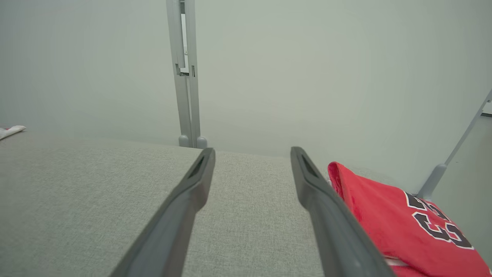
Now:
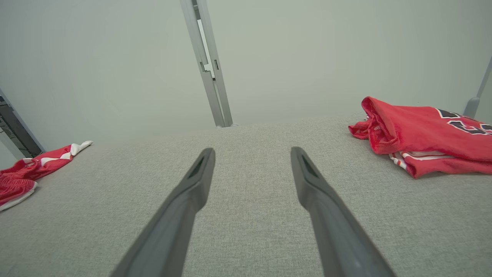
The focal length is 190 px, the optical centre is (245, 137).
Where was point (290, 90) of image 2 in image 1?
[266, 116]
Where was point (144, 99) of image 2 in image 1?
[105, 87]
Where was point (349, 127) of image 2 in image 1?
hidden
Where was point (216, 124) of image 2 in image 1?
[182, 133]
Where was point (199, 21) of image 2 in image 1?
[183, 16]
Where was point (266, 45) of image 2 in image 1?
[250, 63]
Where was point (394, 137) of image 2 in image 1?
hidden
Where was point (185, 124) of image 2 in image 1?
[147, 124]
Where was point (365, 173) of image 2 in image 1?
[308, 266]
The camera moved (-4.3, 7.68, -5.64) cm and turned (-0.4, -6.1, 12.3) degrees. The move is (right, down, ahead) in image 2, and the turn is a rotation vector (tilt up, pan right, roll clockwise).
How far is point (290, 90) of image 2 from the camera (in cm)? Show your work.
In image 1: (266, 116)
Lens distortion: small
Corrected for the turn = (266, 116) rotated by (0.4, 6.1, -12.3) degrees = (281, 108)
Shift in y = 108 - 90 = 18 px
Pixels from centre = 108 - 137 = -29 px
Depth = (focal length * move down - pixels from centre * move ahead) / shift = (190 * 7.68 - (-29) * (-5.64)) / 18 = (1459.2 - 163.56) / 18 = 1295.64 / 18 = 72.0 cm
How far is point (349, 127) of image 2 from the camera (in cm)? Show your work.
In image 1: hidden, so can't triangulate
Depth by eye ≈ 35.0 cm
